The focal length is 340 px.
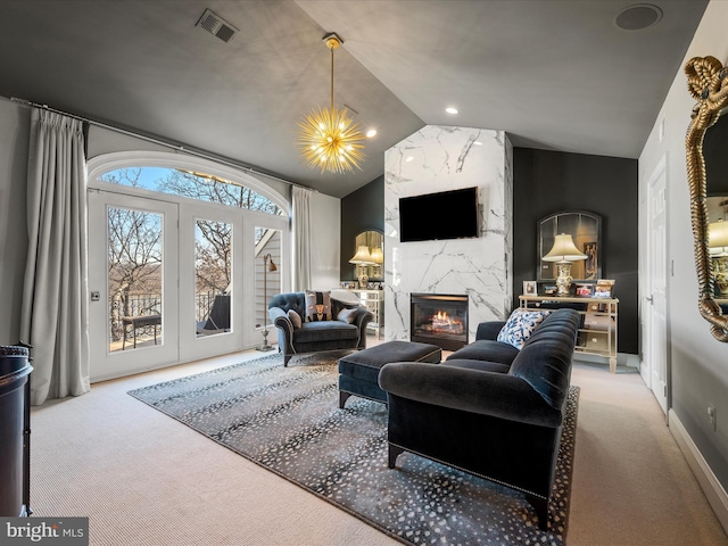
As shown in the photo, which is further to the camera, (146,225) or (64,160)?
(146,225)

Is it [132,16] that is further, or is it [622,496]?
[132,16]

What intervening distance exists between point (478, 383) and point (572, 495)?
90cm

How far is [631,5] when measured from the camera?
1900mm

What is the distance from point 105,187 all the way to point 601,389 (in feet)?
18.7

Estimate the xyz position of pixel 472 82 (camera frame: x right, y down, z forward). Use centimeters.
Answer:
(107, -188, 339)

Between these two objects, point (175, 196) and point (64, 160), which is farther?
point (175, 196)

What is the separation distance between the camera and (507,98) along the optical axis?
3.54 m

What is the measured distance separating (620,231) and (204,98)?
5.21m

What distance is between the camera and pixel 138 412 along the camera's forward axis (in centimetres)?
295

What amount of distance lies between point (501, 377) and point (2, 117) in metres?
4.54

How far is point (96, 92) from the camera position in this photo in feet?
10.5

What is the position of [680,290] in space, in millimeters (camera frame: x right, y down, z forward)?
(2169, 121, 2350)

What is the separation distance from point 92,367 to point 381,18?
4.42 meters

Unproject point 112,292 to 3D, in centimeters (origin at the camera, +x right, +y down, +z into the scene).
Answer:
(-283, 22, 386)

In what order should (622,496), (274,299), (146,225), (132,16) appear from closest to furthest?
(622,496), (132,16), (146,225), (274,299)

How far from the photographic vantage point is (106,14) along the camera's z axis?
2.52 meters

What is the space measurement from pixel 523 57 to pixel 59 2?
337 cm

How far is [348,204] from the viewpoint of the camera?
691 centimetres

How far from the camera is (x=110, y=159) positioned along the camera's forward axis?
373 cm

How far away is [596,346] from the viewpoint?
13.7 ft

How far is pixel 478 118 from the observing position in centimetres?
439

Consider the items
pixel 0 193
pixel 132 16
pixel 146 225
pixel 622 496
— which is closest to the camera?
pixel 622 496
